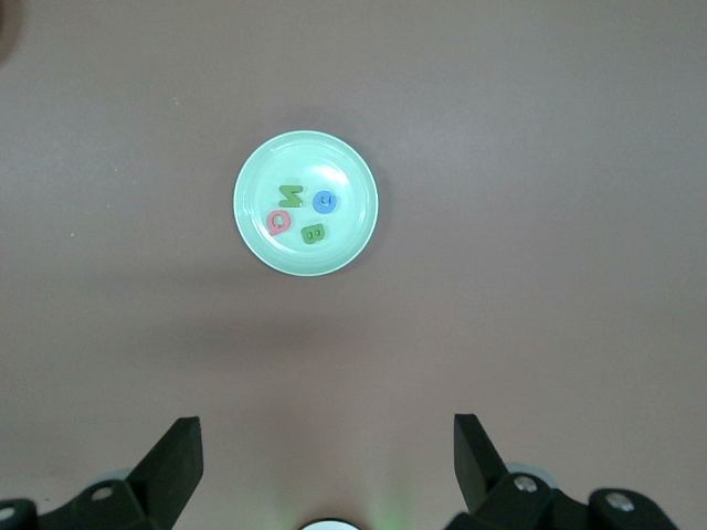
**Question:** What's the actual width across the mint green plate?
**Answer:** 19.7 cm

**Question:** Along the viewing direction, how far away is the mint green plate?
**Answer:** 60.7 cm

